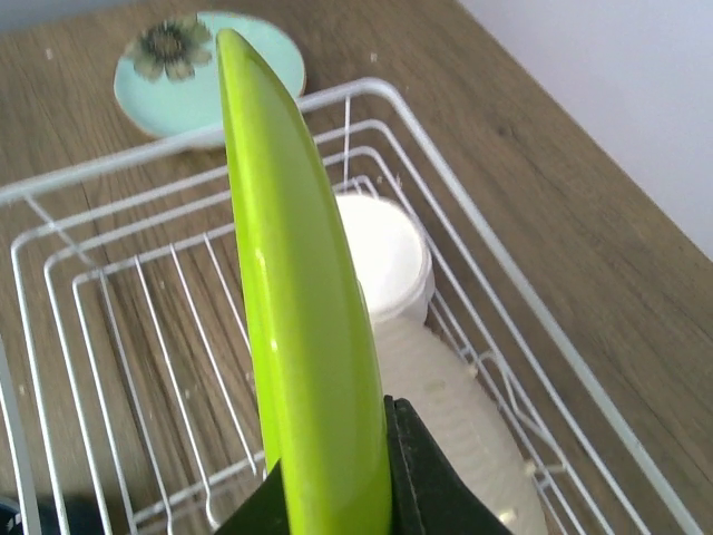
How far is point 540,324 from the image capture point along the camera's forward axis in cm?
39.3

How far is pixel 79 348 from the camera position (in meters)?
0.351

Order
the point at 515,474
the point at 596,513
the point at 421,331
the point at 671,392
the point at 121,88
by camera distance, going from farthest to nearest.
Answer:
the point at 121,88
the point at 671,392
the point at 596,513
the point at 421,331
the point at 515,474

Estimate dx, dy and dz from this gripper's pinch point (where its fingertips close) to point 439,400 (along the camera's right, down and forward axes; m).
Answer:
(0.046, 0.039, 0.145)

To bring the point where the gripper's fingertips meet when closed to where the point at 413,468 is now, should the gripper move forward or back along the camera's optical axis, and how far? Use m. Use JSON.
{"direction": "back", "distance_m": 0.033}

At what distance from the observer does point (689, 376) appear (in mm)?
383

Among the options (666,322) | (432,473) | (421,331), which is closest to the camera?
(432,473)

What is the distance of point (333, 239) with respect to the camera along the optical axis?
7.8 cm

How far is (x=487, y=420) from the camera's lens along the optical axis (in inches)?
10.34

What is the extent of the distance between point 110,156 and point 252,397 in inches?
11.14

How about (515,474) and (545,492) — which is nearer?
(515,474)

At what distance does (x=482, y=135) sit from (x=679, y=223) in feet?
0.737

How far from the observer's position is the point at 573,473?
32.3 cm

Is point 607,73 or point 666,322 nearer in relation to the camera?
point 666,322

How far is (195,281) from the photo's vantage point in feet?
1.260

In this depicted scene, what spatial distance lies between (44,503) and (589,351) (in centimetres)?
44.3

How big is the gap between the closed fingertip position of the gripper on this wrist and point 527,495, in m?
0.202

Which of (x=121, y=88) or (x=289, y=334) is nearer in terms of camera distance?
(x=289, y=334)

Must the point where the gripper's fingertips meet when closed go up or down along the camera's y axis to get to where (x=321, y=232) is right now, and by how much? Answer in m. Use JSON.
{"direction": "up", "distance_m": 0.041}

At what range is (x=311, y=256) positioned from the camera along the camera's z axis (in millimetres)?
72

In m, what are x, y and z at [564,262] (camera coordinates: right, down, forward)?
(0.205, -0.005, 0.423)

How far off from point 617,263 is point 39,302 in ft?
1.749

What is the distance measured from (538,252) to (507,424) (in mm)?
169

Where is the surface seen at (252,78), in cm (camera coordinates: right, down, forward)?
(-2.0, -3.7, 8.4)

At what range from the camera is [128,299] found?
372mm

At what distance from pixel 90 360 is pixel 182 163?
205mm

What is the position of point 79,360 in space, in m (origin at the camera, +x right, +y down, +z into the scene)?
(-0.221, 0.075, 0.347)
